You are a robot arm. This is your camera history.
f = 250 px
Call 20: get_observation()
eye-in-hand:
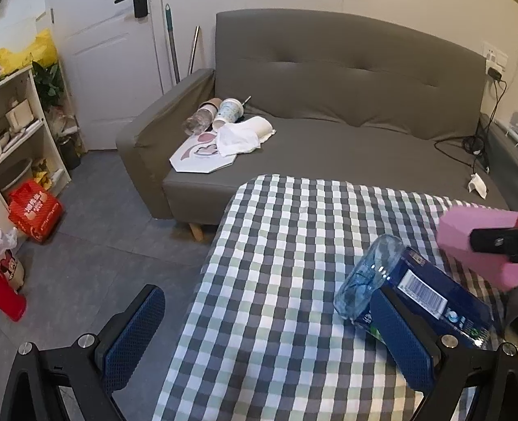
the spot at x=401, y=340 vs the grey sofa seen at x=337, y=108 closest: the spot at x=401, y=340
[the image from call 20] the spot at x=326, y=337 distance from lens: 170mm
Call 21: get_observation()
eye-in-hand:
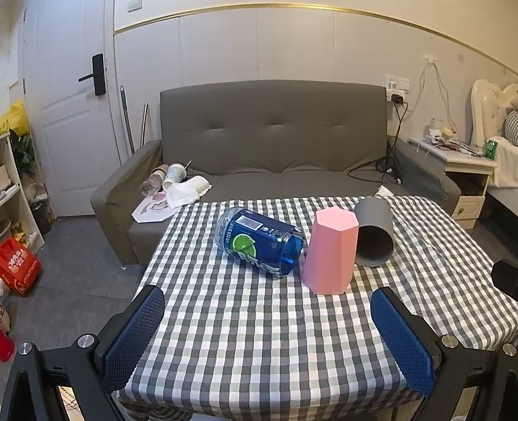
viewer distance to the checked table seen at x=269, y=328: 256mm
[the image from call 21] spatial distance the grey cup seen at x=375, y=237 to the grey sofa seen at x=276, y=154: 887mm
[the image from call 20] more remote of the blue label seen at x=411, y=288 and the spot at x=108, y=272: the spot at x=108, y=272
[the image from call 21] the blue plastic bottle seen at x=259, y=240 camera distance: 313mm
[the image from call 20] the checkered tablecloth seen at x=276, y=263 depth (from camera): 222mm
